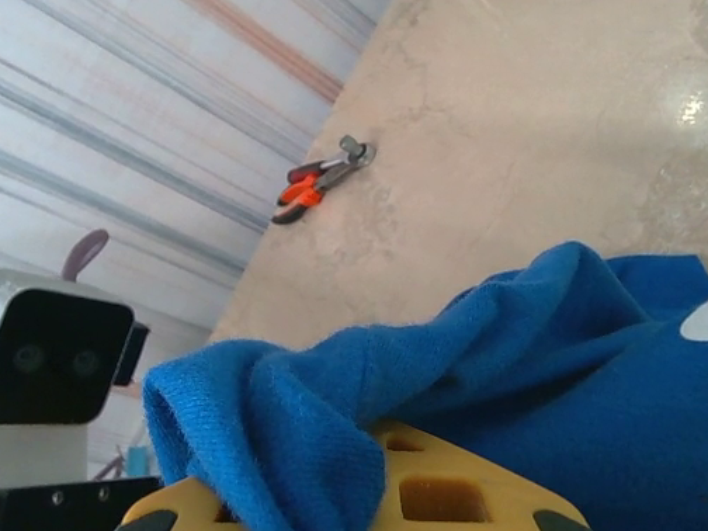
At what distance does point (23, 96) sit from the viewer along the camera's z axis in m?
0.635

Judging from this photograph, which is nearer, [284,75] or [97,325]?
[97,325]

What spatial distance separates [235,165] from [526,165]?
46.1 cm

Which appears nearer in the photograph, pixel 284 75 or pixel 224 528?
pixel 224 528

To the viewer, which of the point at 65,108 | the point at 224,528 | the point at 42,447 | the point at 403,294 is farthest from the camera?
the point at 65,108

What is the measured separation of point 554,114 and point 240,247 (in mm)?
512

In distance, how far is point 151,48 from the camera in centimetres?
68.4

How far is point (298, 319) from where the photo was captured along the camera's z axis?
60.9 cm

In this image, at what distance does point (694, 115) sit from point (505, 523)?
1.207ft

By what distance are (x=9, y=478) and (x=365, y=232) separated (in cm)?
43.3

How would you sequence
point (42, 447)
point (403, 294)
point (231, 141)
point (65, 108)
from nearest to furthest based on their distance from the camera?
point (42, 447), point (403, 294), point (65, 108), point (231, 141)

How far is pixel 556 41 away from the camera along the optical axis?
0.467 metres

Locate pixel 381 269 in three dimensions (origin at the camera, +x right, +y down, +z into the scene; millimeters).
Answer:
(26, 3, 533)

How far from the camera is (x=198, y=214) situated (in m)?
0.775

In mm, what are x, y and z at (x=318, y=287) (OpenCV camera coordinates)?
(-39, 23, 604)

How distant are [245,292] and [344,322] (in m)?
0.236

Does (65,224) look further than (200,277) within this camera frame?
No

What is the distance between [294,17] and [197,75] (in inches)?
6.28

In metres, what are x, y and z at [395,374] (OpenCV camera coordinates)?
(0.006, 0.016, 0.082)

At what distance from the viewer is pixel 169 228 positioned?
76.2 cm

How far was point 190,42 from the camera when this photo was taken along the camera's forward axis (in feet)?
2.310

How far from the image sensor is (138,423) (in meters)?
0.826

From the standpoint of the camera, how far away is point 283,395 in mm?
67
